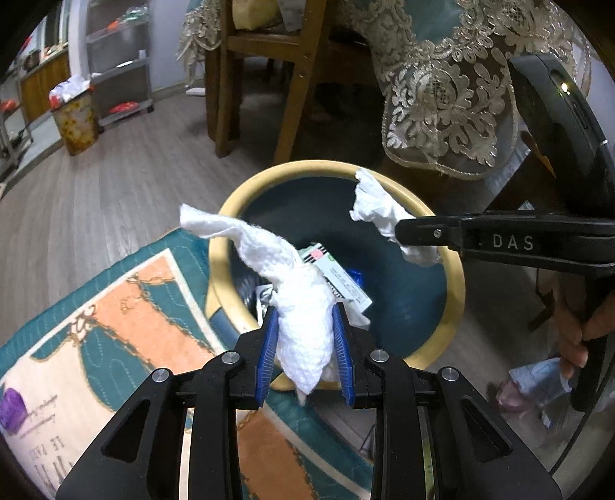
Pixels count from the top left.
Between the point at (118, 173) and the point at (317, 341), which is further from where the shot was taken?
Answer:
The point at (118, 173).
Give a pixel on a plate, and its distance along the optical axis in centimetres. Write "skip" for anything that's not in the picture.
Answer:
skip
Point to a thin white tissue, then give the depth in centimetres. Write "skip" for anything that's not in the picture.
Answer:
(379, 212), 16 cm
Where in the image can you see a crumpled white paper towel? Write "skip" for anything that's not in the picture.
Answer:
(300, 308)
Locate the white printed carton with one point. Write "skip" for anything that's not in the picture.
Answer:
(346, 285)
